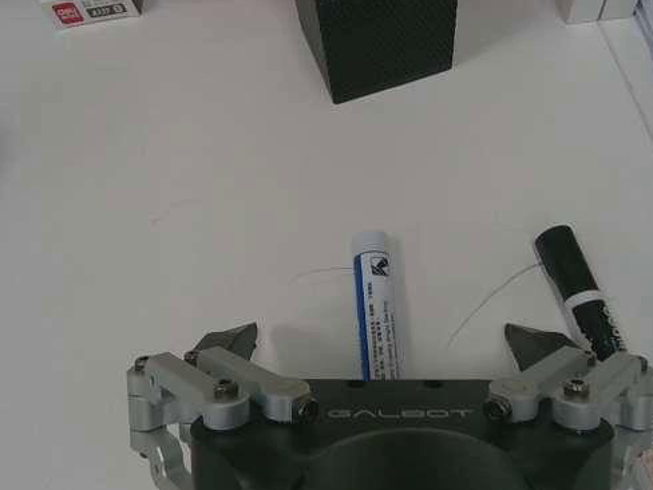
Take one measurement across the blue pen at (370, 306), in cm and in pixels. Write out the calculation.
Actual size ≈ 1.6 cm
Edge pixels: (355, 307), (394, 305)
Size in pixels = sqrt((394 - 355)^2 + (307 - 305)^2) = 39 px
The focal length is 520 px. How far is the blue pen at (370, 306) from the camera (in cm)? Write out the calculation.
Depth = focal length * actual size / size in pixels = 520 * 1.6 / 39 = 21.3 cm
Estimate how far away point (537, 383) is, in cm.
13.0
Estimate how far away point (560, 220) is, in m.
0.243
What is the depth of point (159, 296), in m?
0.241
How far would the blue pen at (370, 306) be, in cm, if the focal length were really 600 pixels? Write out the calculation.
Depth = focal length * actual size / size in pixels = 600 * 1.6 / 39 = 24.6 cm
